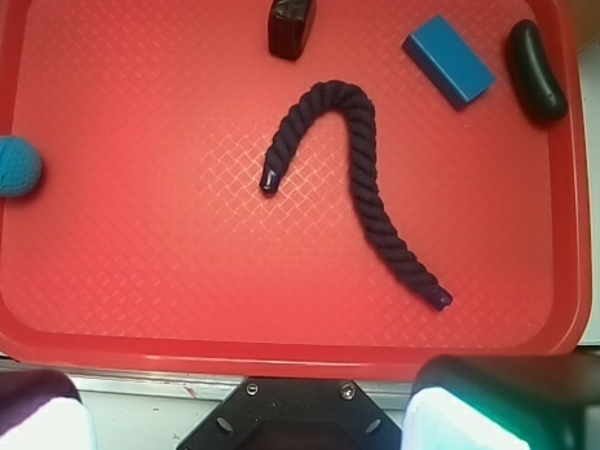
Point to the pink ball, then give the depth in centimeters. Pink ball not visible
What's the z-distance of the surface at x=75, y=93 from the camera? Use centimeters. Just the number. 28.4
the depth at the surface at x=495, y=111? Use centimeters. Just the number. 31.9
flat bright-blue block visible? Yes
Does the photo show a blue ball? Yes
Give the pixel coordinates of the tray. x=167, y=301
